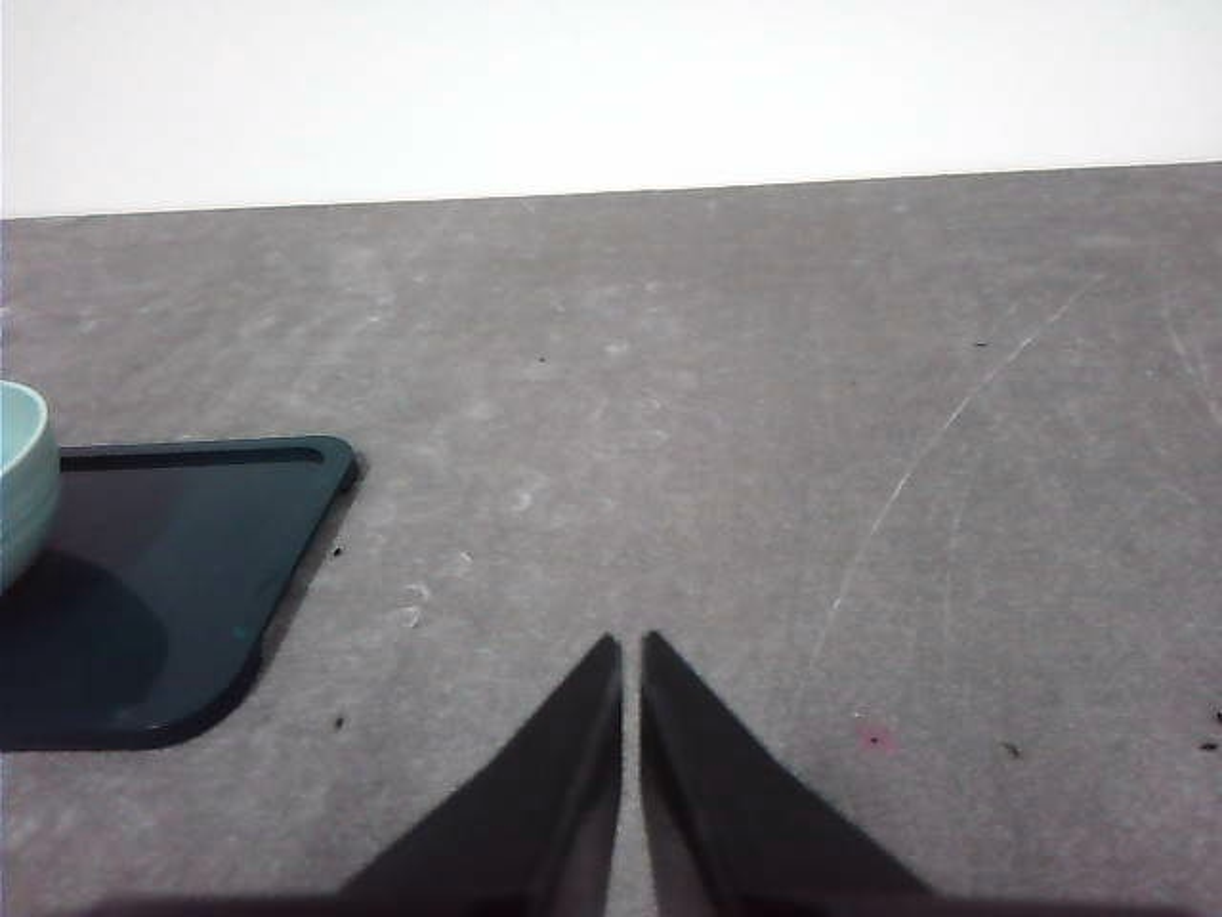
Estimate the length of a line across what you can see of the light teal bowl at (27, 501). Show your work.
True span ≈ 6.7 cm
Edges: (29, 388), (29, 564)
Span in the image = 564 - 388 = 176 px
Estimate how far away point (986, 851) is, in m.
0.214
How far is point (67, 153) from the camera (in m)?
0.692
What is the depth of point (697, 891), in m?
0.079
